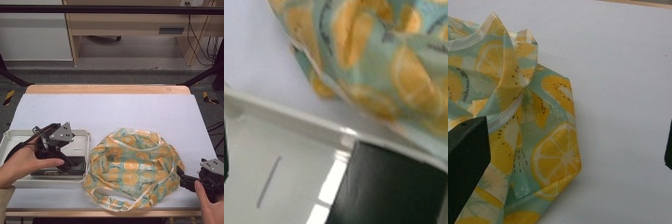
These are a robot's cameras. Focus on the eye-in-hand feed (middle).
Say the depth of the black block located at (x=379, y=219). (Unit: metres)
Around 0.174 m.
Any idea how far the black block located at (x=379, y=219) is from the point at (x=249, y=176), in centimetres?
Looks like 10.2 cm.
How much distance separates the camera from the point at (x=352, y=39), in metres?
Maybe 0.174 m.
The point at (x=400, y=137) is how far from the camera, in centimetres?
22.9 cm, roughly.
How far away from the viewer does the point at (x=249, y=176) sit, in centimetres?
Roughly 23.7 cm.
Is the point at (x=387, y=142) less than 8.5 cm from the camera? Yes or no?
No
